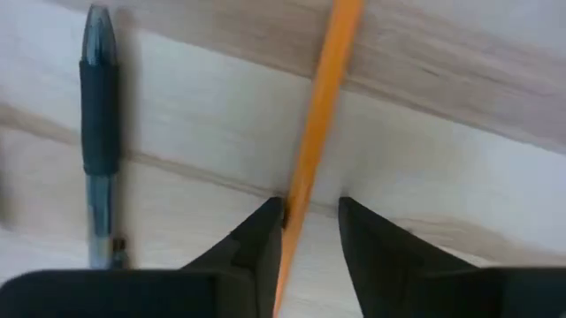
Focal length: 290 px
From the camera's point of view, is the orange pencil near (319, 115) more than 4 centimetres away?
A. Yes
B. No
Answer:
A
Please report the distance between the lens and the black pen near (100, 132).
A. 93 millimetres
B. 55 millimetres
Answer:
A
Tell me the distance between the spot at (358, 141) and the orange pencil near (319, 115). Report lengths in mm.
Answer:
17 millimetres.
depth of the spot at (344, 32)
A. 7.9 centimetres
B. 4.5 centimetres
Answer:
A
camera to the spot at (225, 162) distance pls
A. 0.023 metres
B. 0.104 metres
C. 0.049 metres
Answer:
B
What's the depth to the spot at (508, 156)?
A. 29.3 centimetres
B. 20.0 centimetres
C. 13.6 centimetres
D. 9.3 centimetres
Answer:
D
